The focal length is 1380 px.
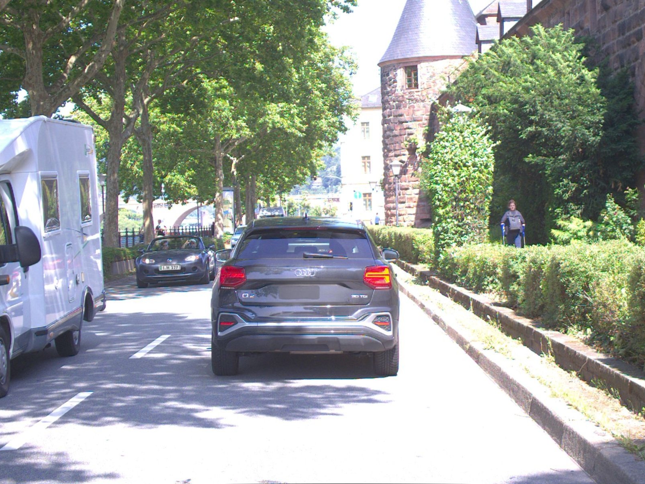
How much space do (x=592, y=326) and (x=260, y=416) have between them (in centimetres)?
422

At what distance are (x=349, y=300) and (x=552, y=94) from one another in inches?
987

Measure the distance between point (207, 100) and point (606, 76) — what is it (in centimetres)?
3909

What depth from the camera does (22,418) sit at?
10720mm

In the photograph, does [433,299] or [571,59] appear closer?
[433,299]

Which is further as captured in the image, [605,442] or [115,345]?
[115,345]

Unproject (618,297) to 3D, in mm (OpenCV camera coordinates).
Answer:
(2493, 462, 11623)

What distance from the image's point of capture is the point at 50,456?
8.84 m

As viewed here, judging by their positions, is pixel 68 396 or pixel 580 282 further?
pixel 580 282

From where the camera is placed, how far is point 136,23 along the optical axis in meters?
47.0

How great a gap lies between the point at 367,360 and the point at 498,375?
126cm

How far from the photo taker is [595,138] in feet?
115

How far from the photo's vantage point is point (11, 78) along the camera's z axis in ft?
178

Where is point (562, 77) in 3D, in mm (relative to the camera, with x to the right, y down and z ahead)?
(6294, -4287, 36175)

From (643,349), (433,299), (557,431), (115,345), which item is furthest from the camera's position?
(433,299)

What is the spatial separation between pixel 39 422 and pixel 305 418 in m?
2.00

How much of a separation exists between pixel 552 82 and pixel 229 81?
37212mm

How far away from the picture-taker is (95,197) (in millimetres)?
15818

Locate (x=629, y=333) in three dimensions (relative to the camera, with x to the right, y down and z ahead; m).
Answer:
(2.35, 0.70, 10.55)

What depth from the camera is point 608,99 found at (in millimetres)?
35082

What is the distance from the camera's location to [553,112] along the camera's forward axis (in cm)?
3606

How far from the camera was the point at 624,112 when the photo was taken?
35.7 m

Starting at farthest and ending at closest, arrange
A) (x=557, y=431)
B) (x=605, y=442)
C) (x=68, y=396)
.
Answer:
(x=68, y=396) → (x=557, y=431) → (x=605, y=442)
